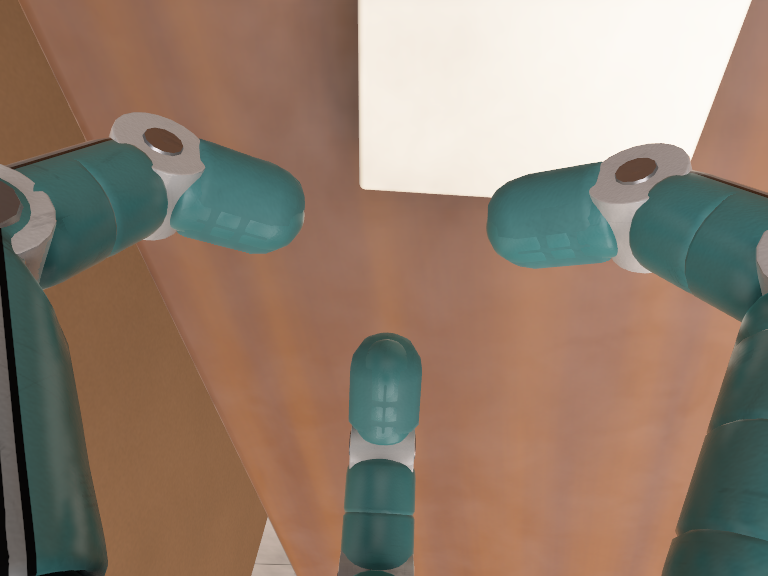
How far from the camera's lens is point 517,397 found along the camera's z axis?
0.279 m

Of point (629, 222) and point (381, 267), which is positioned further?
point (381, 267)

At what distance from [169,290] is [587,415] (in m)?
0.211

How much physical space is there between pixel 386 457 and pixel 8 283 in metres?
0.098

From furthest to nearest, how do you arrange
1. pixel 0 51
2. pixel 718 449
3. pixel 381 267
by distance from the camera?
1. pixel 0 51
2. pixel 381 267
3. pixel 718 449

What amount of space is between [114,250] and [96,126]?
15.0 cm

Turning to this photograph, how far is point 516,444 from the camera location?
30.1 cm

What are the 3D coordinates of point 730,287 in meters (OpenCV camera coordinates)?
(0.046, 0.000, 0.076)

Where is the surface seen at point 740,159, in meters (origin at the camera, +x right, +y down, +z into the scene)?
(0.124, -0.045, 0.196)

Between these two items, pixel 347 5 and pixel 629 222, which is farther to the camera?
pixel 347 5

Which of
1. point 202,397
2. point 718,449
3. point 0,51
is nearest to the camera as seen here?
point 718,449

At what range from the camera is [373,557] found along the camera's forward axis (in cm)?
13.0

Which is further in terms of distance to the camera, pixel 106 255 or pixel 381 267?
pixel 381 267

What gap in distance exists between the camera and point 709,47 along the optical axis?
0.486 feet

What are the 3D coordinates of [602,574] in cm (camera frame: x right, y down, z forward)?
(14.5, 19.0, 37.4)

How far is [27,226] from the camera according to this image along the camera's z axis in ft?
0.231

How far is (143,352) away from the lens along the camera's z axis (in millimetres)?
776

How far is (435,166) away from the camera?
176mm

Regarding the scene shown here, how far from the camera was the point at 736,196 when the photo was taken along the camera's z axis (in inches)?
3.13

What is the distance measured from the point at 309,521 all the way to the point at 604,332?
0.232 metres

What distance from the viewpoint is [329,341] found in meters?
0.268

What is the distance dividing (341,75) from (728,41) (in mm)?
114
